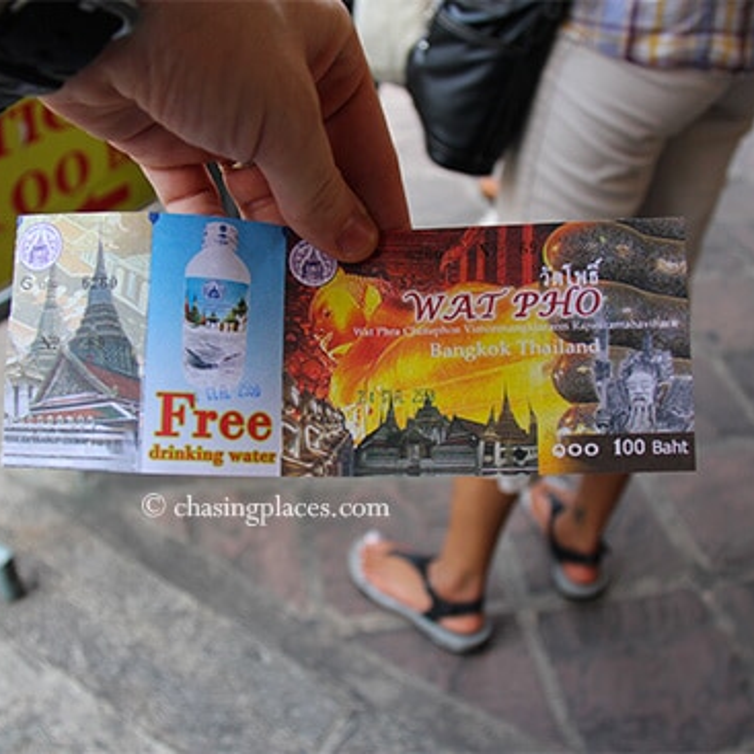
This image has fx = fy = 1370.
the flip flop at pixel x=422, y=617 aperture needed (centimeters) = 10.2
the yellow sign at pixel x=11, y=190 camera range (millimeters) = 1982
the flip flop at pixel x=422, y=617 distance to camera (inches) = 81.2
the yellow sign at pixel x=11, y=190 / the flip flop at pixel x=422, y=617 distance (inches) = 34.3
